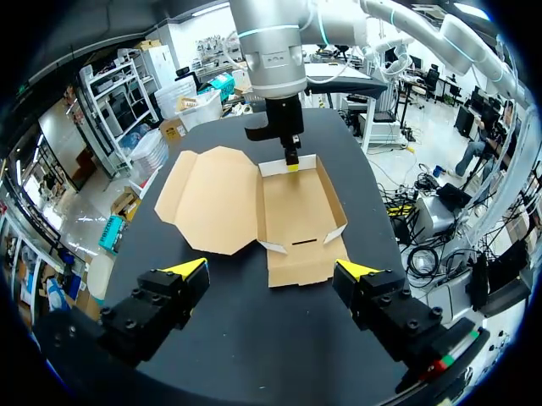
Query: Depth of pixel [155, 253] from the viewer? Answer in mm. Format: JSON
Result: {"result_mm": 338}
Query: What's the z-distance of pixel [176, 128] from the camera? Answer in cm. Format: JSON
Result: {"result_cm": 167.0}
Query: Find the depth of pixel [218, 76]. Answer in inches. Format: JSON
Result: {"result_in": 55.2}
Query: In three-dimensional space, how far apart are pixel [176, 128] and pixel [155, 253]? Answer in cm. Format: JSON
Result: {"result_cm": 179.7}
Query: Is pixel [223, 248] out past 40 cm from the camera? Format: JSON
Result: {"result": false}
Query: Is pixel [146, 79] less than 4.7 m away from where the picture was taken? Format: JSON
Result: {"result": true}
